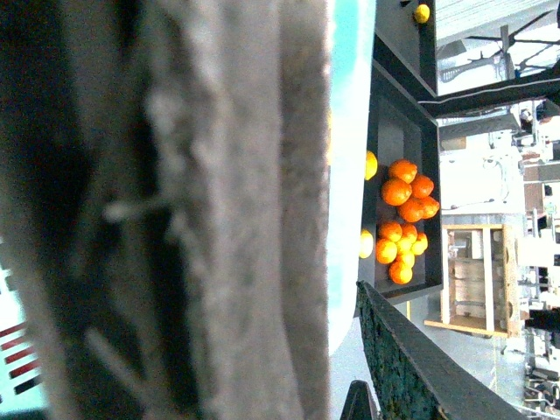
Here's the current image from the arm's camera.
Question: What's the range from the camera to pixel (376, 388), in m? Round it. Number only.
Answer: 0.08

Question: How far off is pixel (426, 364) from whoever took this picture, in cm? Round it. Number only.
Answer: 7

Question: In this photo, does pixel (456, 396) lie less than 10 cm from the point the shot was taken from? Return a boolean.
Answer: true

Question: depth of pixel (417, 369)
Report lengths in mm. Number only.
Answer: 66

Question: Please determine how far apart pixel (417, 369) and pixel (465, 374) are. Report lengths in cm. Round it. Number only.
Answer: 1

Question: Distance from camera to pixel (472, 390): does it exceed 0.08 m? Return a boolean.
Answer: false

